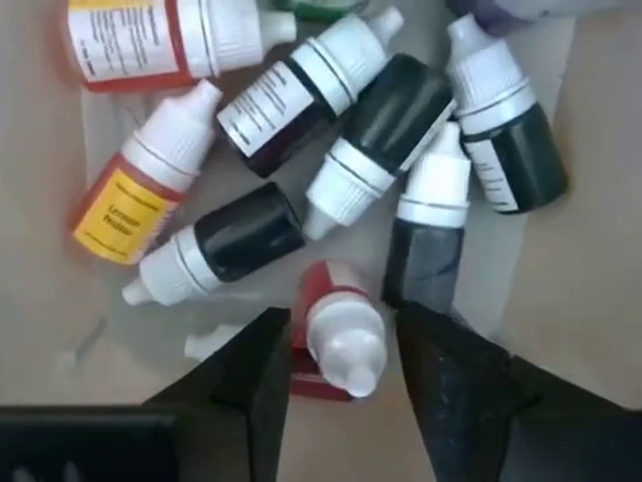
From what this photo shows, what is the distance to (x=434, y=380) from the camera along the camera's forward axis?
8.4 cm

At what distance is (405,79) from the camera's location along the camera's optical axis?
94 millimetres

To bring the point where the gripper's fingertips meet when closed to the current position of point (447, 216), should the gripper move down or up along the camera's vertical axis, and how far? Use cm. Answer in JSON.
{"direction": "up", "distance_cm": 2.5}

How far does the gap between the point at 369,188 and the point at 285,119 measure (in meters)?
0.025

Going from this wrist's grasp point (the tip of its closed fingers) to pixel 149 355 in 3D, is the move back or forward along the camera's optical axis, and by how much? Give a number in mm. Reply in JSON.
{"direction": "forward", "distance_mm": 21}

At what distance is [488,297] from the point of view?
0.138 m

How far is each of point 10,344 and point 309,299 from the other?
0.068 meters

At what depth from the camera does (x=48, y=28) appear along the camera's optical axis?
94 mm

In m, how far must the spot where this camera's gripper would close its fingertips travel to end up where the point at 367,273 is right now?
0.023

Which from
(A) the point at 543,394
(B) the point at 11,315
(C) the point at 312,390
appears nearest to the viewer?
(A) the point at 543,394

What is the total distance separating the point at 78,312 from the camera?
11.4 centimetres

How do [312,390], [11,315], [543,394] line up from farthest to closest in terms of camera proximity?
[312,390], [11,315], [543,394]

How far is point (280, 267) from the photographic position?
12.6 centimetres

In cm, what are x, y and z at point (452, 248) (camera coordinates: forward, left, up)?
(11.0, -3.3, -0.2)

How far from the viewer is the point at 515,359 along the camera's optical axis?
0.074 metres

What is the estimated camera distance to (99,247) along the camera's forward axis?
0.100 m

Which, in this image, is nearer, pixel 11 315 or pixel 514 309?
pixel 11 315

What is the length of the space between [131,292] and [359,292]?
60mm

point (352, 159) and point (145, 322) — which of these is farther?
point (145, 322)

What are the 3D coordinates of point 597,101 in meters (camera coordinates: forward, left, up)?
(0.107, -0.067, 0.034)

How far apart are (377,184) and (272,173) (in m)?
0.025

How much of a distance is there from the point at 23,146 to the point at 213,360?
0.209ft

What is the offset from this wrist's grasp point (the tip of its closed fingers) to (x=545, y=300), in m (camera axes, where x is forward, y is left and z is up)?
(0.014, -0.057, 0.002)

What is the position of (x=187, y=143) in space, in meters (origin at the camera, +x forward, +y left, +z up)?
(0.099, 0.031, 0.022)

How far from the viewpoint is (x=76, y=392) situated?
109mm

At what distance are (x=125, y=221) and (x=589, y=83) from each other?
0.119 m

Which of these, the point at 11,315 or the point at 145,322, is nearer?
the point at 11,315
